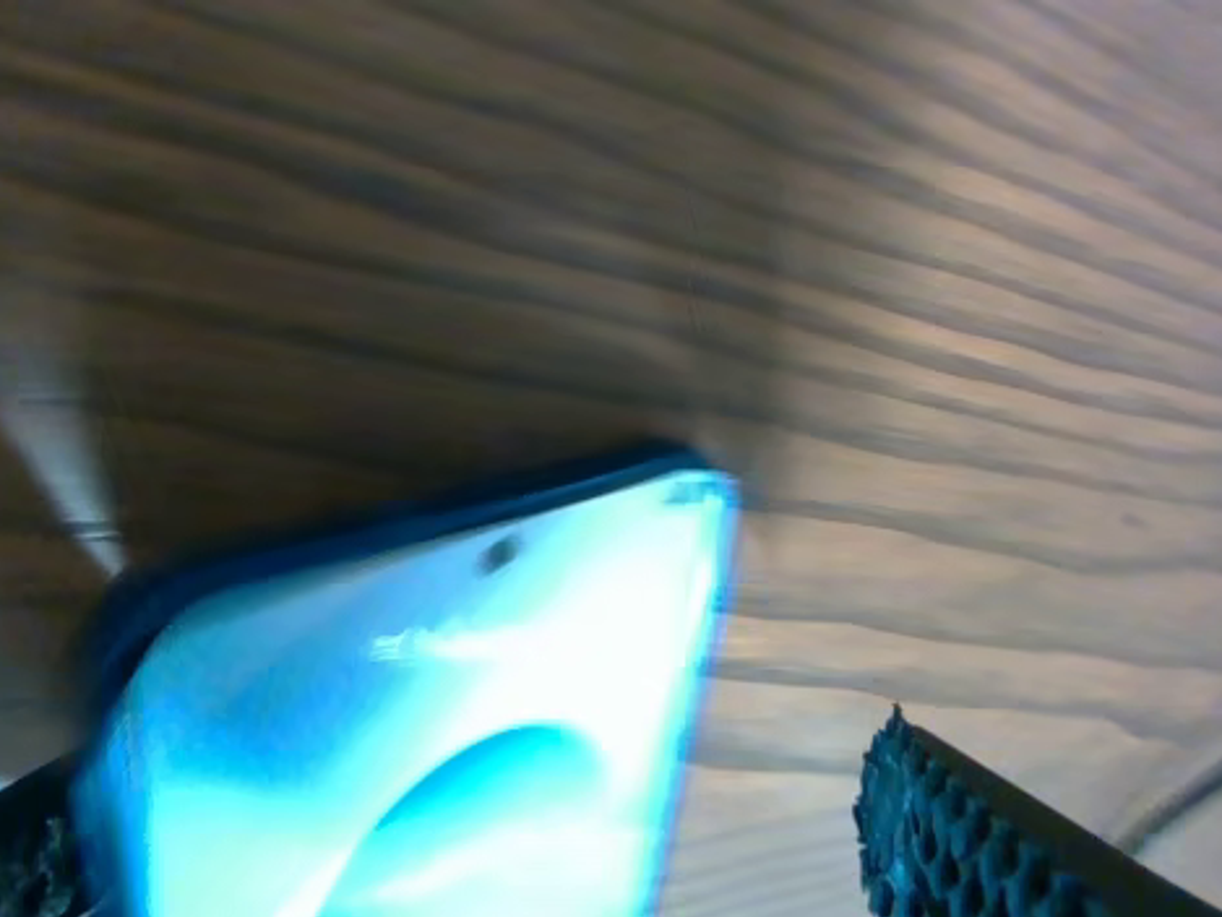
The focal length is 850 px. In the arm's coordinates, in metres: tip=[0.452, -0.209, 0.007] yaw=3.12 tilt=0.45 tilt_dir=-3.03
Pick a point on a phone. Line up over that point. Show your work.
Phone: at (394, 686)
Where the gripper would land: (498, 740)
Offset right in the image ≈ -0.011 m
Offset up in the image ≈ 0.011 m
Image right, in the arm's axes = (cos(yaw), sin(yaw)) = (cos(3.12), sin(3.12)) = (-1.000, 0.022)
Image up, in the arm's axes = (-sin(yaw), cos(yaw)) = (-0.022, -1.000)
Move = offset right × image right + offset up × image up = -0.011 × (-1.000, 0.022) + 0.011 × (-0.022, -1.000) = (0.011, -0.011) m
Goal = tip + move = (0.452, -0.209) + (0.011, -0.011) = (0.463, -0.220) m
Length of the move = √(0.011² + (-0.011)²) = 0.016 m
Lined up to begin with (within 0.02 m)? 0.016 < 0.02, so yes
